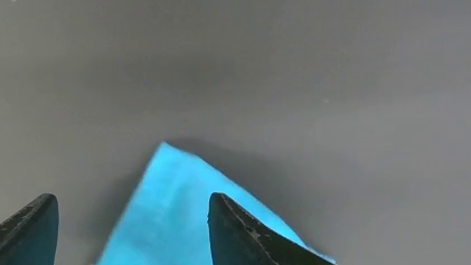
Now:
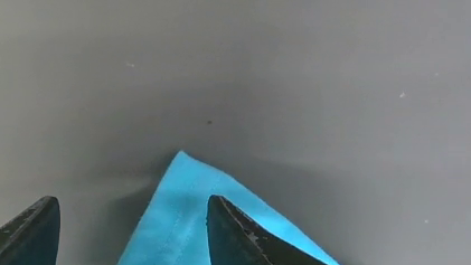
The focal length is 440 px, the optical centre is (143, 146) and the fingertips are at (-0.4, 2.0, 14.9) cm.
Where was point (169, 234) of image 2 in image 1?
[157, 202]
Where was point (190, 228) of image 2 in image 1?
[174, 197]
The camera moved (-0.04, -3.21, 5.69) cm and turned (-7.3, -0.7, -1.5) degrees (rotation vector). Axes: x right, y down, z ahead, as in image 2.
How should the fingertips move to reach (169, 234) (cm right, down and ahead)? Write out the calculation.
Match in image 1: (157, 202)
Lens distortion: small
Without the rotation = (157, 202) rotated by (7.3, 0.7, 1.5) degrees = (162, 146)
Parallax in y = 146 − 234 = -88 px
Pixels from centre = 146 − 146 = 0 px
Depth = (focal length × move down − pixels from centre × move ahead) ÷ parallax = (440 × (-3.21) − 0 × 5.69) ÷ (-88) = (-1412.4 − 0) ÷ (-88) = -1412.4 ÷ (-88) = 16.1 cm
Right of the camera = (x − centre x) × depth ÷ focal length = (169 − 143) × 16.1 ÷ 440 = 1.0 cm
Down from the camera = (y − centre y) × depth ÷ focal length = (234 − 146) × 16.1 ÷ 440 = 3.2 cm
From the fingertips = (right, down, depth) − fingertips = (1.0, 3.2, 16.1) − (-0.4, 2.0, 14.9) = (1.4, 1.2, 1.2) cm
Between the fingers? maybe
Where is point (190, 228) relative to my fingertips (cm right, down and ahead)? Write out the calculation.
Match in image 1: (174, 197)
Lens distortion: small
Without the rotation = (174, 197) rotated by (7.3, 0.7, 1.5) degrees = (179, 142)
Parallax in y = 142 − 228 = -86 px
Pixels from centre = 142 − 146 = -4 px
Depth = (focal length × move down − pixels from centre × move ahead) ÷ parallax = (440 × (-3.21) − (-4) × 5.69) ÷ (-86) = (-1412.4 − (-22.76)) ÷ (-86) = -1389.64 ÷ (-86) = 16.2 cm
Right of the camera = (x − centre x) × depth ÷ focal length = (190 − 143) × 16.2 ÷ 440 = 1.7 cm
Down from the camera = (y − centre y) × depth ÷ focal length = (228 − 146) × 16.2 ÷ 440 = 3.0 cm
From the fingertips = (right, down, depth) − fingertips = (1.7, 3.0, 16.2) − (-0.4, 2.0, 14.9) = (2.1, 1.0, 1.3) cm
Between the fingers? maybe
